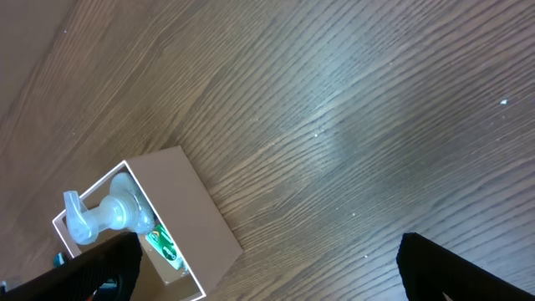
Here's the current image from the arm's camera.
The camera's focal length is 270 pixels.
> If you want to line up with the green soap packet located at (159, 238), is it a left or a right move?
Left.
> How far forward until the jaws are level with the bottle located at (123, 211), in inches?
7.0 in.
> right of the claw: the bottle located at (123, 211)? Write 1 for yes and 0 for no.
0
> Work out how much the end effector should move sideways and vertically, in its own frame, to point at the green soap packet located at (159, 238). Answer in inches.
Left: 6.6 in and down: 9.2 in.
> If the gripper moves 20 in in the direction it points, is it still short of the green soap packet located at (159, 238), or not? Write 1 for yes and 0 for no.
0
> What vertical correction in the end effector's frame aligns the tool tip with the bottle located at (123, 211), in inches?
Down: 4.8 in.
